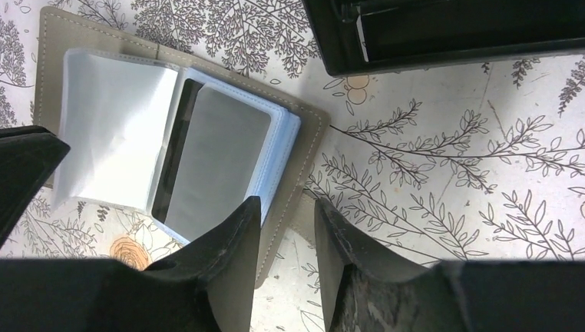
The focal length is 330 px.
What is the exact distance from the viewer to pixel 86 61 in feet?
0.585

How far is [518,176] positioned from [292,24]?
0.387 ft

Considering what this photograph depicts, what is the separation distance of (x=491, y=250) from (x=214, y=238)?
118mm

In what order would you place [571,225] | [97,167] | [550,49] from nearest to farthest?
1. [550,49]
2. [571,225]
3. [97,167]

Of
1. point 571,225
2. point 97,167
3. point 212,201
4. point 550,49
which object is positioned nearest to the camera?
point 550,49

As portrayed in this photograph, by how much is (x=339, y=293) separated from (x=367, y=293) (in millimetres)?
26

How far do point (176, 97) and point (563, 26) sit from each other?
0.536 feet

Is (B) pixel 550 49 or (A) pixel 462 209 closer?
(B) pixel 550 49

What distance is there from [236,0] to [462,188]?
0.139m

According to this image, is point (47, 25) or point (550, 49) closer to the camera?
point (550, 49)

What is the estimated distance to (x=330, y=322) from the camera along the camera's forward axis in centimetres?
9.3

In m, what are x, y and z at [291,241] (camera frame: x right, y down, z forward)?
(-0.001, 0.040, 0.176)

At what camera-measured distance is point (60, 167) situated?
0.634 ft

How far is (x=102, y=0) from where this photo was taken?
0.197 m

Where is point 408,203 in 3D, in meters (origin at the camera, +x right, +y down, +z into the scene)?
(0.052, 0.017, 0.151)

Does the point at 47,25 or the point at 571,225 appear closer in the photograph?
the point at 571,225

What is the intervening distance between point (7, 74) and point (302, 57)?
9.19 inches

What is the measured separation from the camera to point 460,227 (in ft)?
0.474

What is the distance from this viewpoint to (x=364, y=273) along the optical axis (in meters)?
0.064

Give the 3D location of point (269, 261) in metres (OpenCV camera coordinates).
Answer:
(-0.013, 0.053, 0.183)

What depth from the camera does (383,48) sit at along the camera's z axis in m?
0.112

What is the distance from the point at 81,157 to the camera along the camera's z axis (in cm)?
19.6

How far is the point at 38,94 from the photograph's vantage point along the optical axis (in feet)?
0.720
